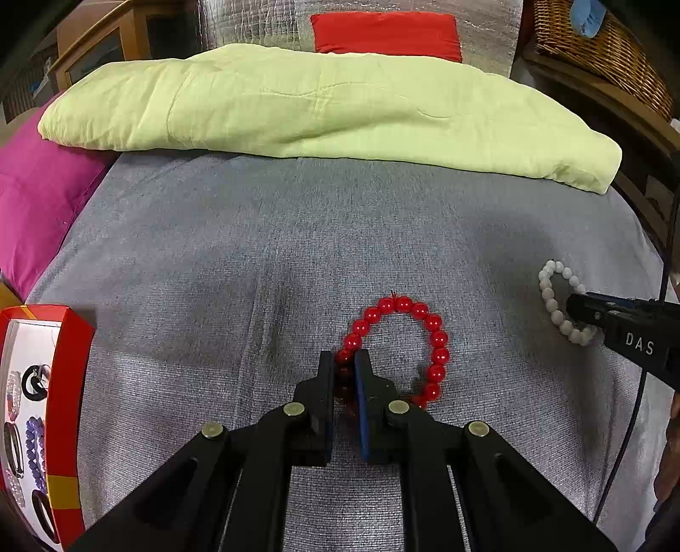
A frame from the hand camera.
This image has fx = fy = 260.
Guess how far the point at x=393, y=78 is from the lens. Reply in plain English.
19.6 centimetres, roughly.

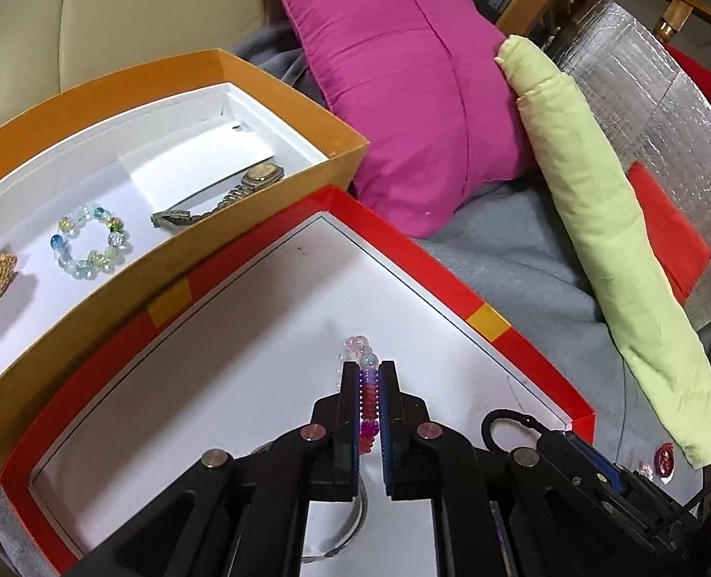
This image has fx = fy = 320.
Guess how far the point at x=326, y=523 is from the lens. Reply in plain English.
11.4 centimetres, roughly.

